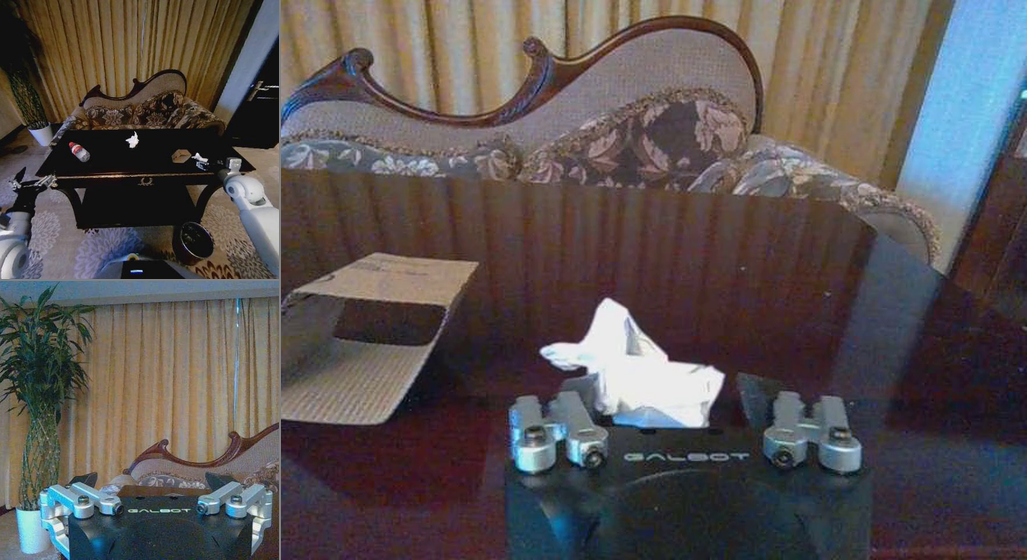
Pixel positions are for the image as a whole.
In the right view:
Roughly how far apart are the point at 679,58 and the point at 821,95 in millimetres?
1020

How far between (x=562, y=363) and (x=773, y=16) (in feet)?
7.330

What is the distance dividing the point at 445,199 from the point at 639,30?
52.42 inches

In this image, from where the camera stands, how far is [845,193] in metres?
0.997

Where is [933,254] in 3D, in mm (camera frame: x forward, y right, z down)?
(988, 617, -64)

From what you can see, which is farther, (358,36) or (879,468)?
(358,36)

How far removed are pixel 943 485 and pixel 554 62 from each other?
1656 mm

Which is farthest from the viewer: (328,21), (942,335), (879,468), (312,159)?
(328,21)

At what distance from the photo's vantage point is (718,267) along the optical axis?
0.369 m

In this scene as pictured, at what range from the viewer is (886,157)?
235.4cm

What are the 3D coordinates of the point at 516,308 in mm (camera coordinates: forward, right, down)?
(290, -85, 16)

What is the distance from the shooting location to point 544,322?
0.918 ft

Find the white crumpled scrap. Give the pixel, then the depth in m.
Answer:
[631, 377], 0.213 m

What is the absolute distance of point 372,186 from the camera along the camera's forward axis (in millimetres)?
470

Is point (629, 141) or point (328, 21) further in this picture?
point (328, 21)

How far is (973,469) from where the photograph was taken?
20.2 centimetres

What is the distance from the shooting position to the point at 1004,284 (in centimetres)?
161.4

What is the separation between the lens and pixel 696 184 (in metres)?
1.232
